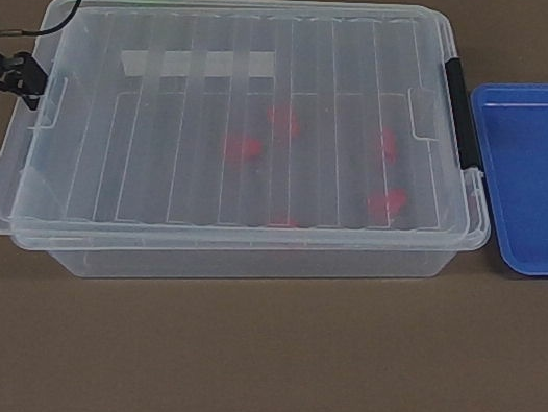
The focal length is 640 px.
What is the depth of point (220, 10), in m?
0.968
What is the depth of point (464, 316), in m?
0.882
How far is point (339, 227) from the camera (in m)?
0.764
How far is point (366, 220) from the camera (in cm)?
77.4
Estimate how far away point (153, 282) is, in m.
0.902
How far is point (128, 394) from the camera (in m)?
0.817
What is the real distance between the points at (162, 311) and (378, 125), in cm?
39.1
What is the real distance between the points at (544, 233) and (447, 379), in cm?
26.7
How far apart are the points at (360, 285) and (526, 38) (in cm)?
57.6
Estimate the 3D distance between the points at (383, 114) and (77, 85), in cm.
42.2
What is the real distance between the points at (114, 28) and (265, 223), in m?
0.388
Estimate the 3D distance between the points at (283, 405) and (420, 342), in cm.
19.9
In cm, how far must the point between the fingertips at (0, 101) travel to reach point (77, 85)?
9.9
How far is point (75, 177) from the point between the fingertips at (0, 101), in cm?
16.2
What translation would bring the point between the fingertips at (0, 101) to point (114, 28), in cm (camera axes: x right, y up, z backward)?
12.3, 10.9, -9.5
